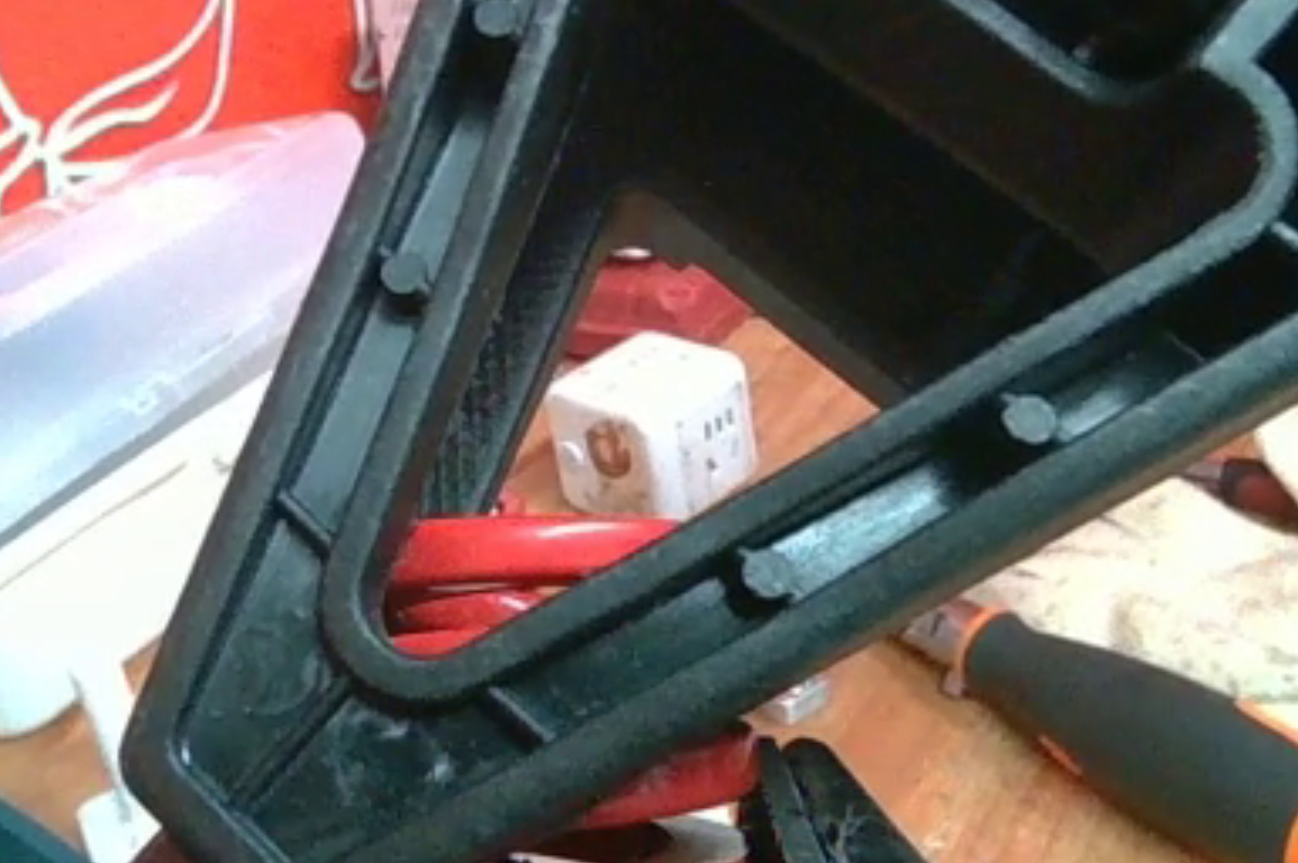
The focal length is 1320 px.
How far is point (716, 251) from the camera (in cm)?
11.4
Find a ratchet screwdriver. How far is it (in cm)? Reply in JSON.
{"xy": [1239, 787], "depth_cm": 30.5}
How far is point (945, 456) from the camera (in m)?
0.064
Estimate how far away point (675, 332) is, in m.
0.608
